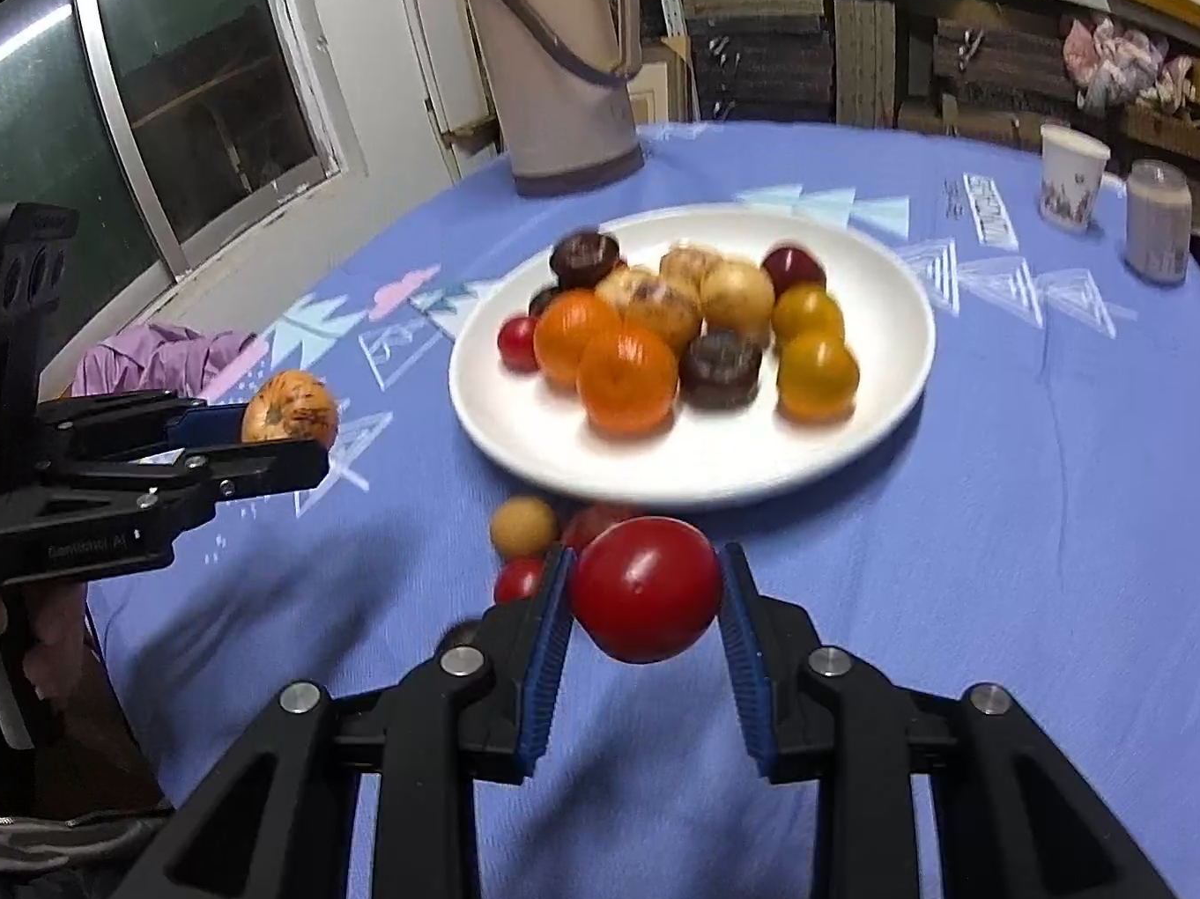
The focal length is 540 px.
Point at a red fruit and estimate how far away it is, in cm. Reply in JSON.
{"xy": [643, 592], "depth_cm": 10.3}
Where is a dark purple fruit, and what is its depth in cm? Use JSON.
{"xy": [589, 254], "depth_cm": 30.5}
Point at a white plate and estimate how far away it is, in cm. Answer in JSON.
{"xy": [712, 456], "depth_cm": 24.0}
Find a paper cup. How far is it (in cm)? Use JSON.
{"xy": [1059, 198], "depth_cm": 35.3}
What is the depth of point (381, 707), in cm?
7.1
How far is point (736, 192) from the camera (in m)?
0.480
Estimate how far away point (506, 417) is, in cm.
27.3
